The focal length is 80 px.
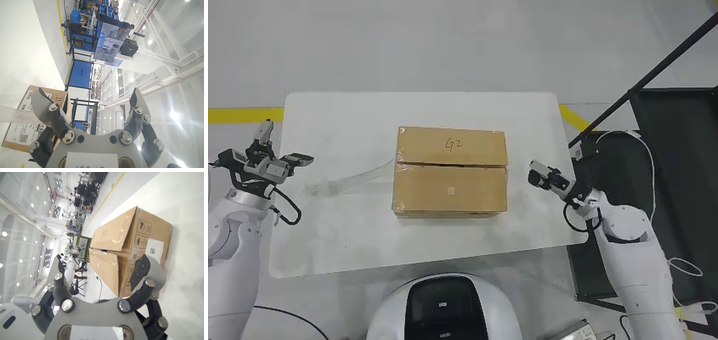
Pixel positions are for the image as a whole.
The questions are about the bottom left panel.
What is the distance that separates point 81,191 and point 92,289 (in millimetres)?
4840

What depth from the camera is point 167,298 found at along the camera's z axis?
221 millimetres

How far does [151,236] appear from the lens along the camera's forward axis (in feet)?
0.671

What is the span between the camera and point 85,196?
4.093 meters

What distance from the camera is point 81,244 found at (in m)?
2.180

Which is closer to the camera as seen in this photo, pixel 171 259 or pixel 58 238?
pixel 171 259

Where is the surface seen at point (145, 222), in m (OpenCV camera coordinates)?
(0.120, -0.081, 0.193)

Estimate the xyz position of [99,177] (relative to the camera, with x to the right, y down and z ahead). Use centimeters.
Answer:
(-0.8, -338.3, 317.7)

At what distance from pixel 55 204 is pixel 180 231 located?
7.619 m

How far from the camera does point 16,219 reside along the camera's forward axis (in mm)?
3588

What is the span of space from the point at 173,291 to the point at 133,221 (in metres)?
0.244

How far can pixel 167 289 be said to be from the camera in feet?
0.740

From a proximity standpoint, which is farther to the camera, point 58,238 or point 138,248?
point 58,238

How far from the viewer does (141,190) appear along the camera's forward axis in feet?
1.229

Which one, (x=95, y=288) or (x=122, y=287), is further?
(x=95, y=288)

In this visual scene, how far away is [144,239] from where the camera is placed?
0.199m

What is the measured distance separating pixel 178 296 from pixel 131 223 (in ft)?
0.822

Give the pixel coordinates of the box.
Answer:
(111,238)
